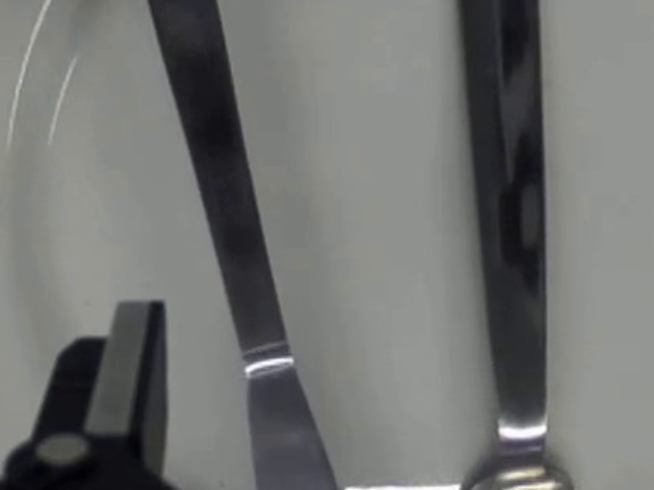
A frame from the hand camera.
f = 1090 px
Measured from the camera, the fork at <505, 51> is 0.210 meters away.
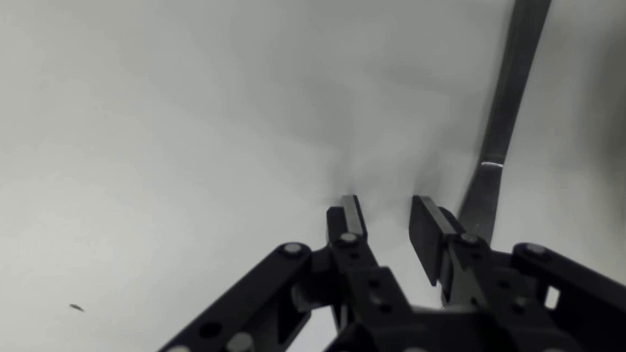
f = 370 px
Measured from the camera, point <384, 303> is 0.088 meters away.
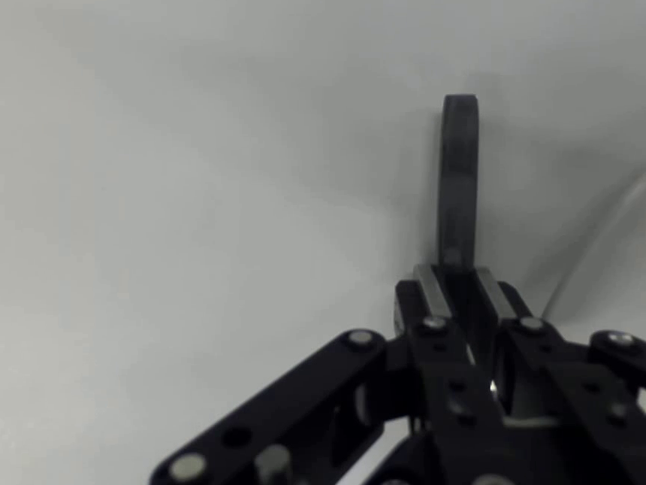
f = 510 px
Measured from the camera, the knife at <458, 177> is 0.154 meters away.
